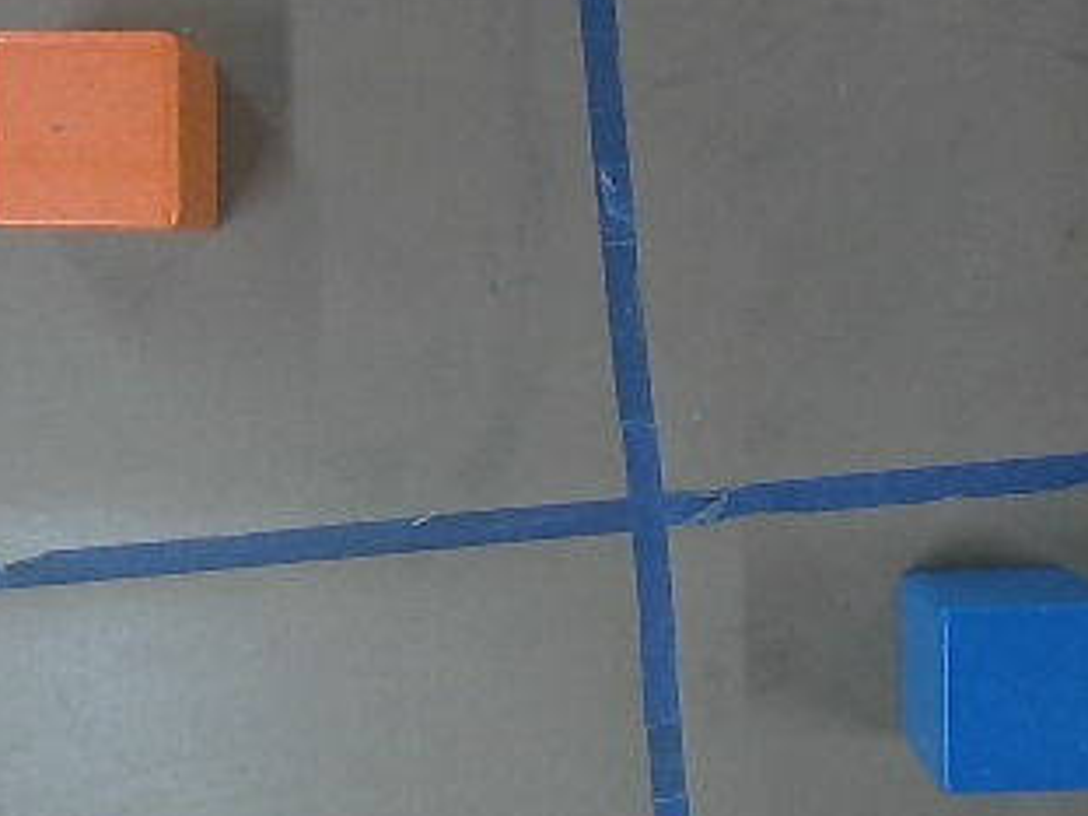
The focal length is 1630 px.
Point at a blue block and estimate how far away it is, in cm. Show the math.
Location: (1012, 656)
Edges: (1016, 569), (1016, 793)
Span in pixels = 793 − 569 = 224 px
Actual span ≈ 6.0 cm
Depth = focal length × actual span ÷ span in pixels = 1630 × 6.0 ÷ 224 = 43.7 cm
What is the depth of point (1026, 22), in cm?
44.3
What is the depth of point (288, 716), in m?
0.473
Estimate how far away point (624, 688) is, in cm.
46.8
